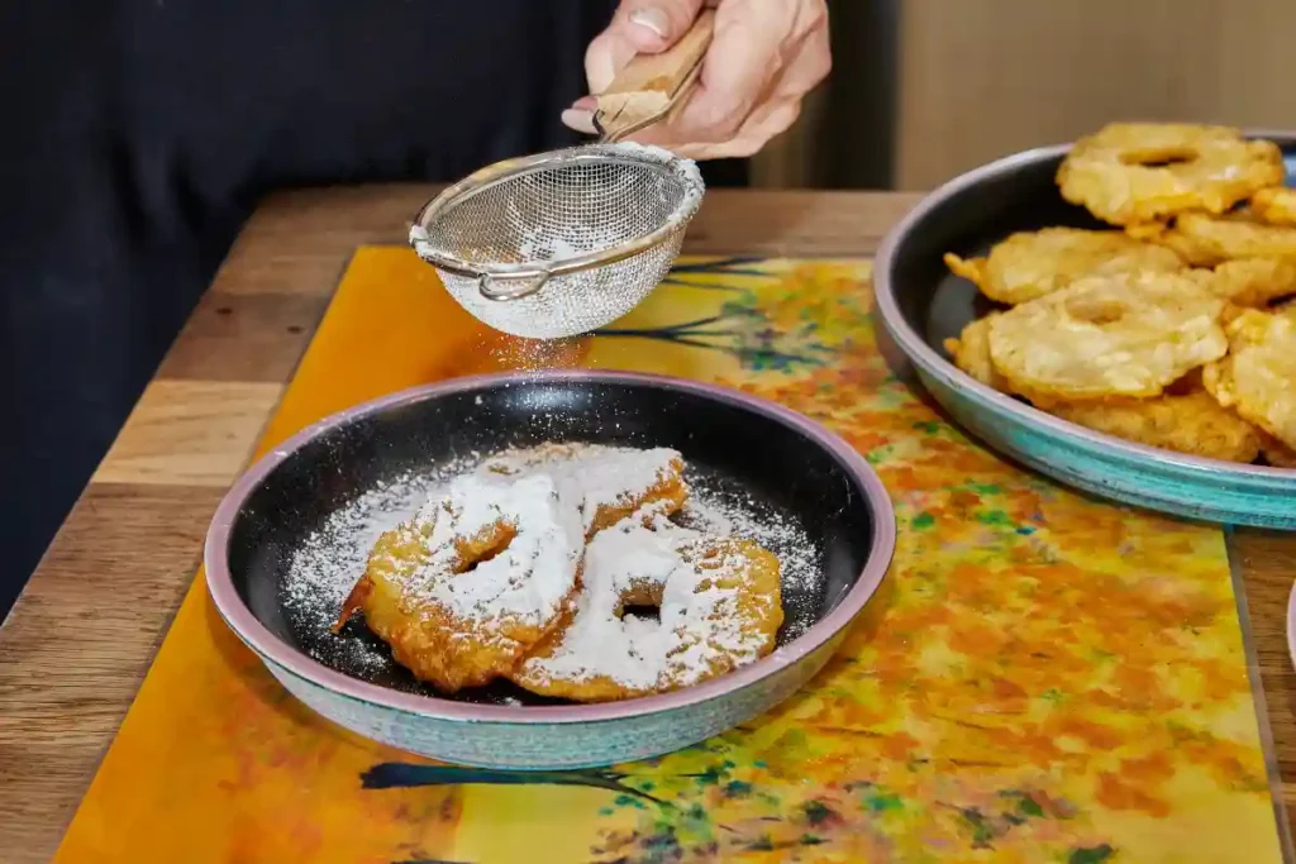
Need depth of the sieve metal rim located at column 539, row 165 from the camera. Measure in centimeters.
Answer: ~65.0 centimeters.
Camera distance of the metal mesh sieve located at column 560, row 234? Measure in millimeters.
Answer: ~656 millimeters.
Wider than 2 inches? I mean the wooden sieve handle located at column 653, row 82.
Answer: No.
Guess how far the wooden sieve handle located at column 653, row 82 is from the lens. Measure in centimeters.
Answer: ~64.4 centimeters.
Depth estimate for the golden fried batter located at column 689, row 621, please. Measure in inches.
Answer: ~19.9 inches.
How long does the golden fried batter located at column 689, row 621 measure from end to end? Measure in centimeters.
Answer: ~7.0 centimeters.
